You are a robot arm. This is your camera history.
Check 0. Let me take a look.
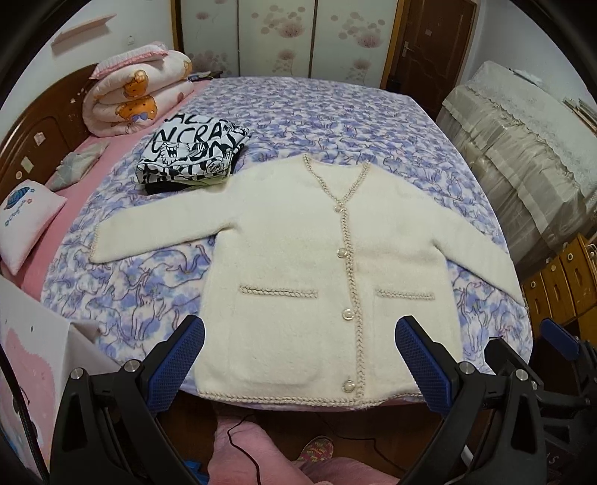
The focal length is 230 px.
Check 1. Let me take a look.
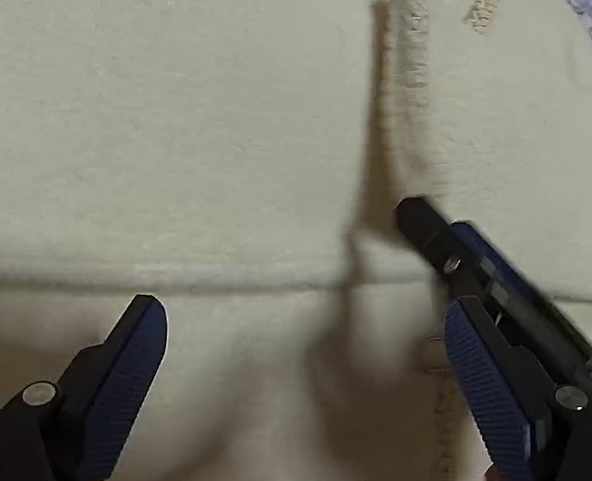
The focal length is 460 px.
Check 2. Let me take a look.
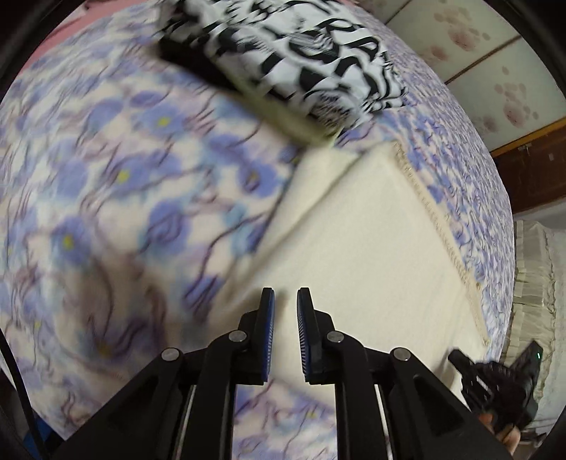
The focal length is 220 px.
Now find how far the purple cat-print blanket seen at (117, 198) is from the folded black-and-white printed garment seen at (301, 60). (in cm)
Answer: 20.8 cm
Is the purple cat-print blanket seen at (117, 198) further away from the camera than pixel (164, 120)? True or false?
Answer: false
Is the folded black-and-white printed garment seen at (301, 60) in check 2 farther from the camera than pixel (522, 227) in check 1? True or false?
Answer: false
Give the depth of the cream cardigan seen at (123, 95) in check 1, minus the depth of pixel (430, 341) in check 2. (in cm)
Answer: -5.4 cm
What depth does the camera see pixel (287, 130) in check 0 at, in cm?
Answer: 78.7 cm
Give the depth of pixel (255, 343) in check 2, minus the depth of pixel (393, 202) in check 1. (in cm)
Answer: -16.5 cm
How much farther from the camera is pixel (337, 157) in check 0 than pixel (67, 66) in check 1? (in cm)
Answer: 51.1 cm
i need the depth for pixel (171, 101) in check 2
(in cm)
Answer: 17.5 cm
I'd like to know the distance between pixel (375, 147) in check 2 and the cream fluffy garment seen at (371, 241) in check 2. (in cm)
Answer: 13.7 cm
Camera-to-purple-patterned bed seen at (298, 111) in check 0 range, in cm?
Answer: 91.0 cm
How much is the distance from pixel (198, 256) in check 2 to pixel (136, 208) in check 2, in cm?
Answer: 6.8 cm
